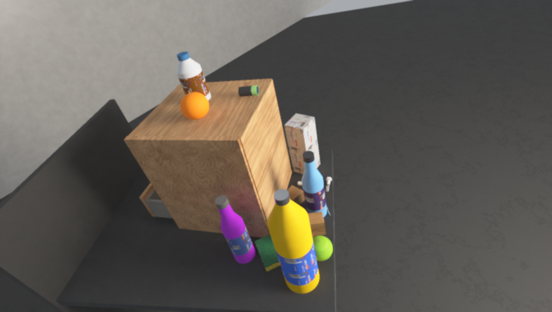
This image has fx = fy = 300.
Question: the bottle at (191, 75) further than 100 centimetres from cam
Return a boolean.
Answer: False

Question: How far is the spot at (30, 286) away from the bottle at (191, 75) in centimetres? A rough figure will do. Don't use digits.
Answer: Seventy centimetres

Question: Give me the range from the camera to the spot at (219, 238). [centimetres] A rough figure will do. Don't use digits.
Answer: Ninety-three centimetres

